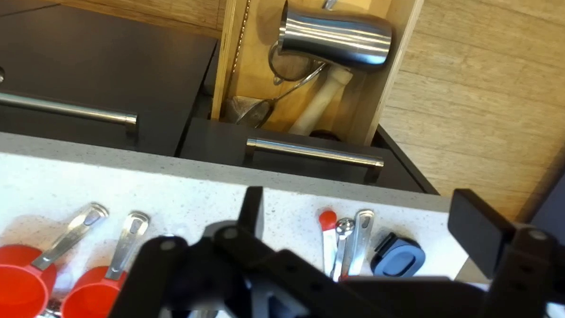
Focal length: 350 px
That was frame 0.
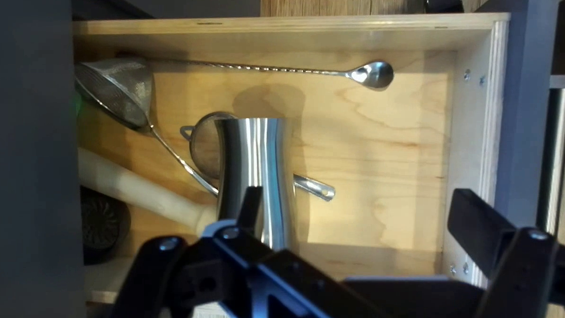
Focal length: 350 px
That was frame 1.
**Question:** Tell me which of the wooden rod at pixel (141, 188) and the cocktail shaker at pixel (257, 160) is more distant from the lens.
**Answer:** the wooden rod

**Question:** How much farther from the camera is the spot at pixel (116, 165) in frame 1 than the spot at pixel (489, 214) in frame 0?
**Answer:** 27.1 centimetres

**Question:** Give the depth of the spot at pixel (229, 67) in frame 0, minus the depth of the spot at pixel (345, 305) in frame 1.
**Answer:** 46.5 centimetres

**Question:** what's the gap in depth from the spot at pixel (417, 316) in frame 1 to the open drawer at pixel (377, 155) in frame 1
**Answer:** 29.0 centimetres

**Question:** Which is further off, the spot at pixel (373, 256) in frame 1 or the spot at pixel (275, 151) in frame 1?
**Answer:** the spot at pixel (373, 256) in frame 1

